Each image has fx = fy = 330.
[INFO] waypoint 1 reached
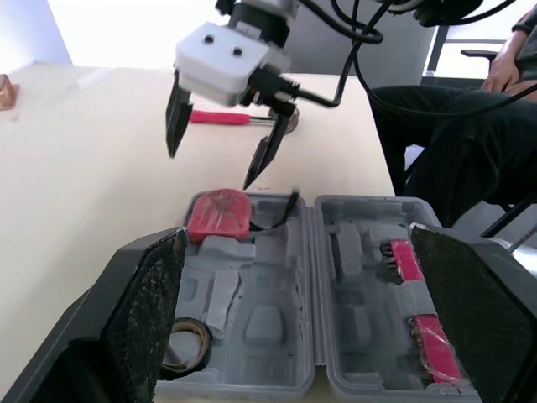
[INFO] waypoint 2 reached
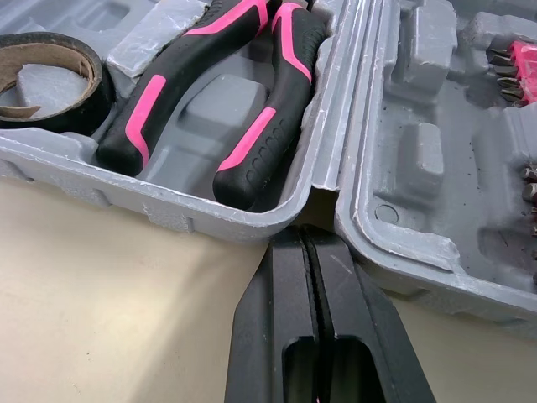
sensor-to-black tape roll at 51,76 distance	11.0 cm.
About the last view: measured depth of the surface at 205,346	9.4 cm.
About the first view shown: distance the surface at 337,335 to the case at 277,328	4.4 cm.
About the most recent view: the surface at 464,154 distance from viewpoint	12.8 cm.
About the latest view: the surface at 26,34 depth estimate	10.9 cm.
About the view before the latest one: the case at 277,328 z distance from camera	24.1 cm.
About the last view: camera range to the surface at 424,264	7.6 cm.
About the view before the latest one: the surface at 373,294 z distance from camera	26.0 cm.
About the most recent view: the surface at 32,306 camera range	9.4 cm.
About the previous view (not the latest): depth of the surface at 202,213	31.6 cm.
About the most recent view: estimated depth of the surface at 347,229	7.9 cm.
